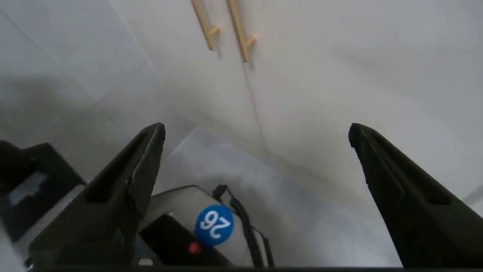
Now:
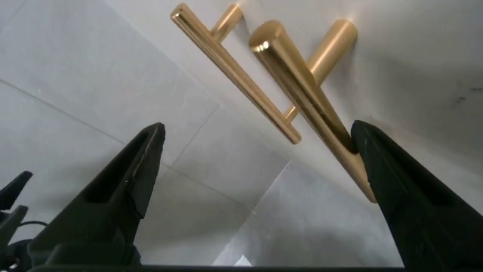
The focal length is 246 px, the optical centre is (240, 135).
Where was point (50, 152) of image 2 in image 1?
out of view
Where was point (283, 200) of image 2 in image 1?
[186, 155]
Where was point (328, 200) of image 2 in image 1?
[221, 153]
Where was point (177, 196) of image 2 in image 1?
[96, 133]
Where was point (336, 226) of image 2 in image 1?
[224, 169]
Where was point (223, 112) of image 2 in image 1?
[148, 68]
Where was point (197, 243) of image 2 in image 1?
hidden
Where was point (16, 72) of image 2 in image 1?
out of view
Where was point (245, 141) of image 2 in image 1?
[162, 99]
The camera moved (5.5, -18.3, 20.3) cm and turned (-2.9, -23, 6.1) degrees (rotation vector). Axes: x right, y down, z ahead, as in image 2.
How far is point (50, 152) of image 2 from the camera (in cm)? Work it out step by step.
Same point in image 1: out of view, so can't triangulate
Depth ≈ 47.2 cm
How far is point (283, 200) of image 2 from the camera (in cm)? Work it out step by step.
Same point in image 1: (186, 155)
Lens distortion: small
Without the rotation = (186, 155) rotated by (2.9, 23, -6.1) degrees = (288, 143)
Disparity in y = 143 - 200 = -57 px
Pixels from centre = 143 - 135 = 8 px
Depth = (focal length × move down - pixels from centre × move ahead) / disparity = (246 × (-18.3) - 8 × 20.3) / (-57) = (-4501.8 - 162.4) / (-57) = -4664.2 / (-57) = 81.8 cm
